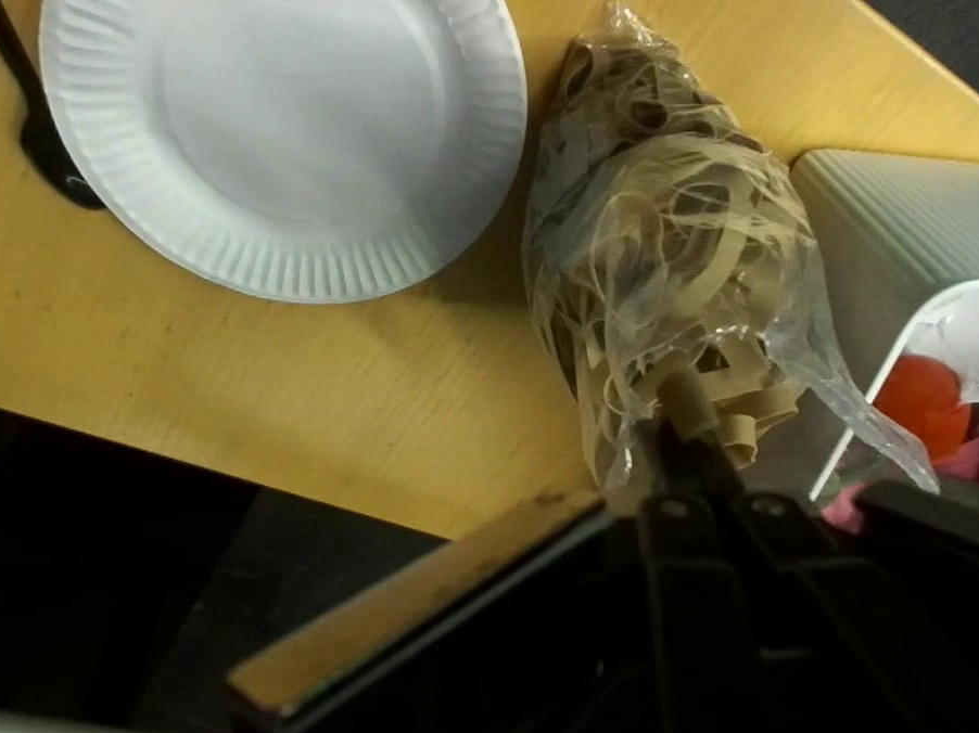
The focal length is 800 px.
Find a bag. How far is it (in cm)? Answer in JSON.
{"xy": [684, 239], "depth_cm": 30.1}
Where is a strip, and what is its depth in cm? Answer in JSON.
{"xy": [738, 411], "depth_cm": 35.8}
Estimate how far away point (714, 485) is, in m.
0.139
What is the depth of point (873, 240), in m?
0.380
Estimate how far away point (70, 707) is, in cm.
144.9
